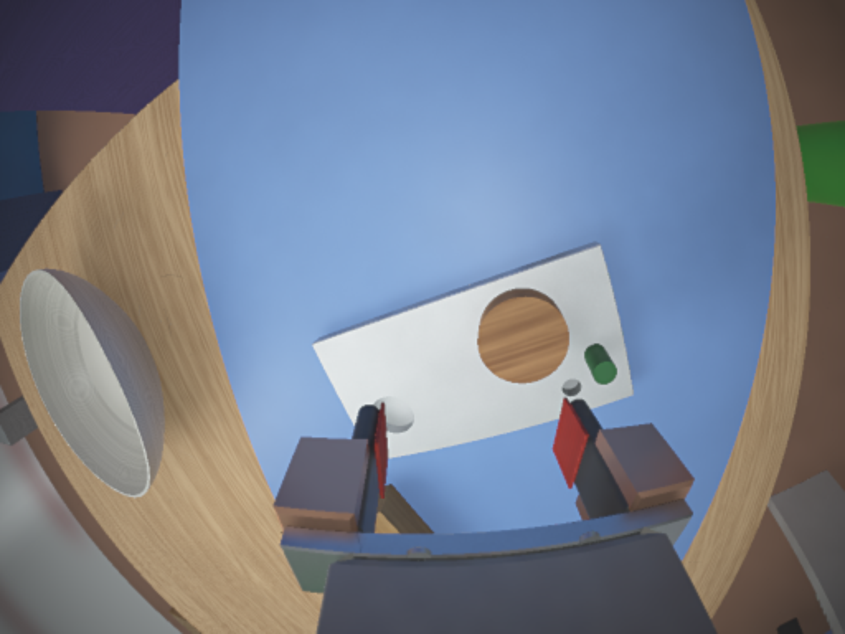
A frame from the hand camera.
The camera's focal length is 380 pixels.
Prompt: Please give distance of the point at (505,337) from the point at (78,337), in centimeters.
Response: around 31.8 centimetres

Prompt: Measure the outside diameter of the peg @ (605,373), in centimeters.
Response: around 1.0 centimetres

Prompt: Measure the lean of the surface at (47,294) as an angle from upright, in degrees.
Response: around 31°

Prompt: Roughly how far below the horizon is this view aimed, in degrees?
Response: around 68°

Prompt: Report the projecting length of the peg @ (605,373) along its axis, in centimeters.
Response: around 1.7 centimetres

